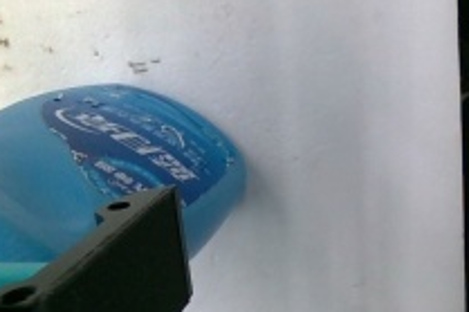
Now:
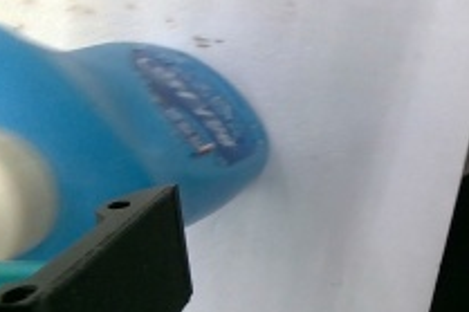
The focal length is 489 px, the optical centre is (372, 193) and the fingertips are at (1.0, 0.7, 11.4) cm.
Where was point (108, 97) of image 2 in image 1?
[4, 175]
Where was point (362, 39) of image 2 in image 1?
[311, 13]
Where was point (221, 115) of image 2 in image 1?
[172, 146]
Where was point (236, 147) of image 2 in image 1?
[199, 176]
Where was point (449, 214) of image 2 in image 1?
[460, 178]
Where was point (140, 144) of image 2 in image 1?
[55, 221]
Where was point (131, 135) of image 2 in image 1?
[36, 216]
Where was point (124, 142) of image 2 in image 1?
[23, 233]
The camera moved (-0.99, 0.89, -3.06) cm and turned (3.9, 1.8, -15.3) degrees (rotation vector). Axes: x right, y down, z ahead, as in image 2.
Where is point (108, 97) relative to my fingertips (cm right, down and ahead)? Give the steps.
Match in image 1: (4, 175)
Lens distortion: small
Corrected for the turn = (4, 175) rotated by (-3.9, -1.8, 15.3) degrees = (-4, 108)
Parallax in x = -4 − 108 = -112 px
Pixels from centre = -4 − 372 = -376 px
Depth = (focal length × move right − pixels from centre × move ahead) / parallax = (489 × (-0.99) − (-376) × (-3.06)) / (-112) = (-484.11 − 1150.56) / (-112) = -1634.67 / (-112) = 14.6 cm
Right of the camera = (x − centre x) × depth / focal length = (108 − 372) × 14.6 / 489 = -7.9 cm
Down from the camera = (y − centre y) × depth / focal length = (97 − 193) × 14.6 / 489 = -2.9 cm
Offset = (right, down, depth) − fingertips = (-7.9, -2.9, 14.6) − (1.0, 0.7, 11.4) = (-8.9, -3.6, 3.2) cm
Between the fingers? no
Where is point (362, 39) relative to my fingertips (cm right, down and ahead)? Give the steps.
Match in image 1: (311, 13)
Lens distortion: small
Corrected for the turn = (311, 13) rotated by (-3.9, -1.8, 15.3) degrees = (342, 38)
Parallax in x = 342 − 362 = -20 px
Pixels from centre = 342 − 372 = -30 px
Depth = (focal length × move right − pixels from centre × move ahead) / parallax = (489 × (-0.99) − (-30) × (-3.06)) / (-20) = (-484.11 − 91.8) / (-20) = -575.91 / (-20) = 28.8 cm
Right of the camera = (x − centre x) × depth / focal length = (362 − 372) × 28.8 / 489 = -0.6 cm
Down from the camera = (y − centre y) × depth / focal length = (39 − 193) × 28.8 / 489 = -9.1 cm
Offset = (right, down, depth) − fingertips = (-0.6, -9.1, 28.8) − (1.0, 0.7, 11.4) = (-1.6, -9.8, 17.4) cm
Between the fingers? no
